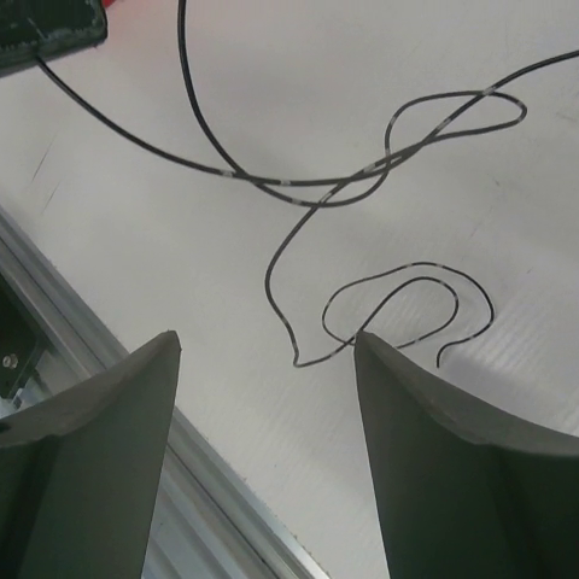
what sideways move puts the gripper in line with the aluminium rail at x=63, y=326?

Left: 6.9 in.

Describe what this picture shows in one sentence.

Two dark gripper fingers are held over a white surface with looped, tangled black cable on it, with metal rails along the lower left and part of a dark green object in the top left corner.

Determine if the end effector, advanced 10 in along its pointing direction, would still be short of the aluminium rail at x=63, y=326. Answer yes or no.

No.

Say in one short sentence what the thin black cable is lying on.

The thin black cable is lying on a white surface.

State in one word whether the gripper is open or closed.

Open

